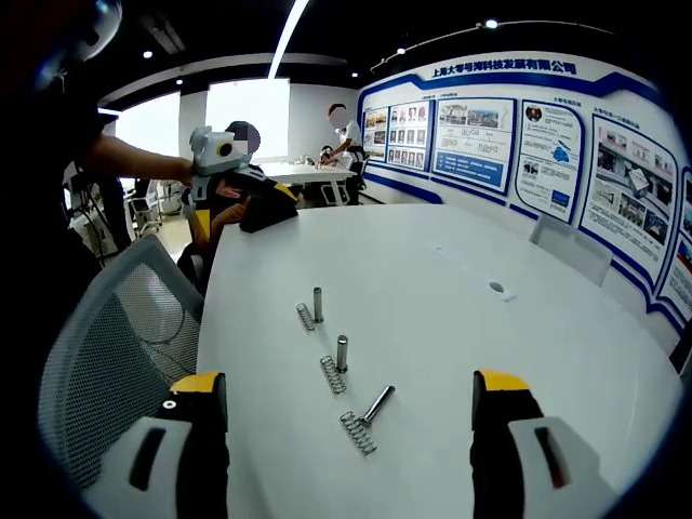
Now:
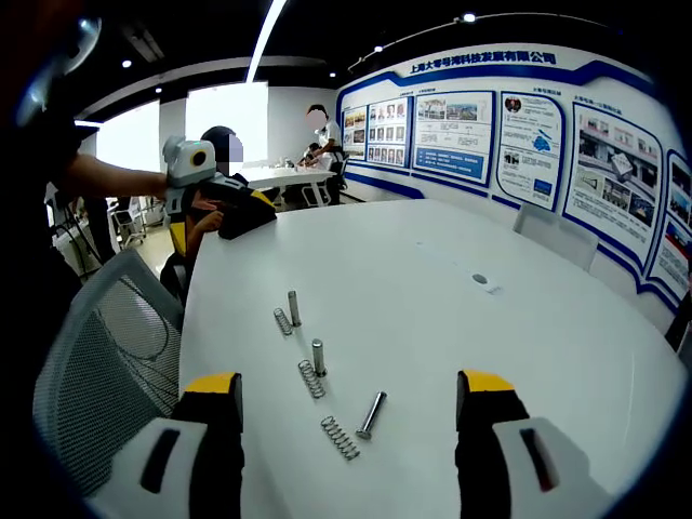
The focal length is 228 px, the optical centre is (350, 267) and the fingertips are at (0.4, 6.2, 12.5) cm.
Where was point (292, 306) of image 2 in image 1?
[316, 302]
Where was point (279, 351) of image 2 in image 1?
[300, 346]
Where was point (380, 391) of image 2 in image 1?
[389, 384]
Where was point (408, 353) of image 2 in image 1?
[423, 352]
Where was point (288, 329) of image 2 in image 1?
[311, 324]
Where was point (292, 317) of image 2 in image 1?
[315, 313]
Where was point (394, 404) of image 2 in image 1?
[404, 402]
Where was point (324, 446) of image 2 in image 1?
[342, 440]
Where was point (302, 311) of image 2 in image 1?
[324, 308]
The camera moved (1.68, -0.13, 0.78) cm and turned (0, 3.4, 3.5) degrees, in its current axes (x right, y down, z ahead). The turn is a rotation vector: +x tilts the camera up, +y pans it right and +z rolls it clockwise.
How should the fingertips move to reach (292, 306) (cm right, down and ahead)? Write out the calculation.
In image 1: (316, 302)
Lens distortion: too large to triangulate
Depth by eye ≈ 31.4 cm
Right of the camera ≈ -8.2 cm
Down from the camera ≈ 5.6 cm
From the fingertips = (right, down, depth) − fingertips = (-8.2, 5.6, 31.4) − (0.4, 6.2, 12.5) = (-8.6, -0.6, 18.9) cm
Would closing now pinch that exact spot? no
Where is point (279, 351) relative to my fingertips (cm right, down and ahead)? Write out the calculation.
In image 1: (300, 346)
Lens distortion: too large to triangulate
Depth by eye ≈ 28.3 cm
Right of the camera ≈ -9.5 cm
Down from the camera ≈ 11.4 cm
From the fingertips = (right, down, depth) − fingertips = (-9.5, 11.4, 28.3) − (0.4, 6.2, 12.5) = (-9.9, 5.2, 15.8) cm
Would closing now pinch that exact spot? no
